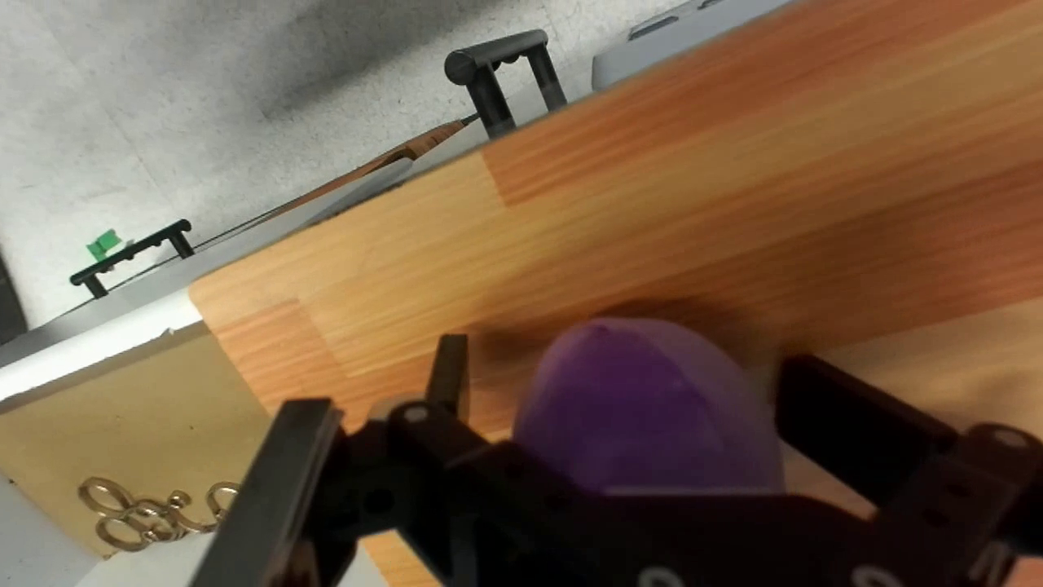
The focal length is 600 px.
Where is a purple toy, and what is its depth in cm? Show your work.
Location: (644, 399)
Opposite edges: (523, 406), (765, 406)
Span in pixels = 765 − 523 = 242 px
Actual span ≈ 5.4 cm
Depth = focal length × actual span / span in pixels = 600 × 5.4 / 242 = 13.4 cm
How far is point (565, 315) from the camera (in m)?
0.159
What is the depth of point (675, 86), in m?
0.129
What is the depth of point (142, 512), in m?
0.397
